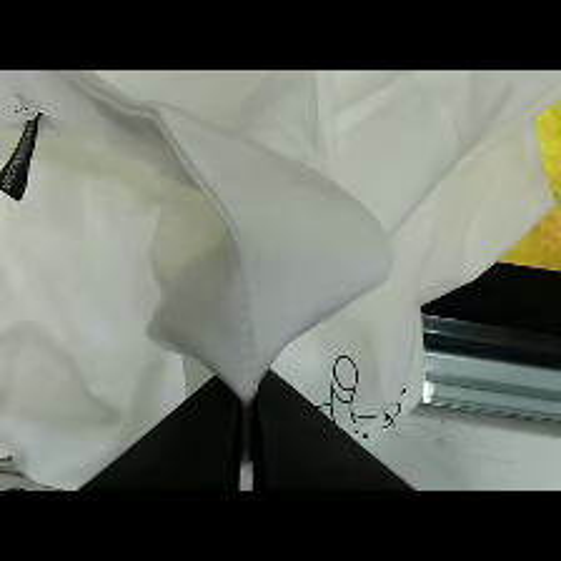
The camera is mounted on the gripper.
Q1. What's the depth of pixel x=432, y=221 in this frame?
A1. approx. 12.3 in

Q2. How far off is pixel x=479, y=419 from whoever took this picture?
A2. approx. 15.1 in

Q3. What is the depth value of pixel x=434, y=359?
A3. approx. 14.5 in

Q4. Am I right that pixel x=432, y=103 is closer to the camera than pixel x=442, y=341, or not?
A4. yes

Q5. i need the depth for pixel x=494, y=244
A5. approx. 12.9 in

Q6. how far is it pixel x=494, y=244 to pixel x=434, y=359
A6. approx. 3.3 in

Q7. How far away from the viewer does pixel x=537, y=241 sit?
A7. approx. 13.2 in

